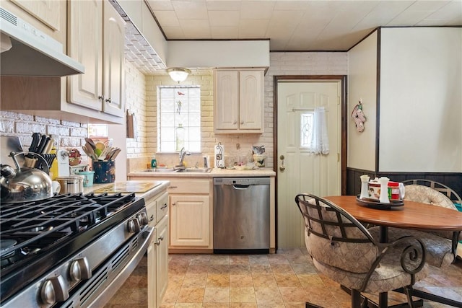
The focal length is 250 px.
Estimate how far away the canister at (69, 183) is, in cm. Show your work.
Opposite edges: (55, 179), (83, 179)
Real size ≈ 15.5 cm
Size in pixels = 83 − 55 = 28 px
Distance = focal length × real size / size in pixels = 250 × 15.5 / 28 = 138.4 cm
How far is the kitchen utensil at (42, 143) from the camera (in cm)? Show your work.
Opposite edges: (46, 135), (38, 153)
Real size ≈ 10.6 cm
Size in pixels = √((46 − 38)² + (153 − 135)²) = 20 px
Distance = focal length × real size / size in pixels = 250 × 10.6 / 20 = 132.5 cm
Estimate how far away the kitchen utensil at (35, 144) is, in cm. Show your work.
Opposite edges: (38, 132), (32, 153)
Real size ≈ 11.1 cm
Size in pixels = √((38 − 32)² + (153 − 132)²) = 22 px
Distance = focal length × real size / size in pixels = 250 × 11.1 / 22 = 126.1 cm
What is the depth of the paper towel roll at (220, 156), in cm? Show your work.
Opposite edges: (219, 142), (219, 168)
Real size ≈ 34.1 cm
Size in pixels = 168 − 142 = 26 px
Distance = focal length × real size / size in pixels = 250 × 34.1 / 26 = 327.9 cm
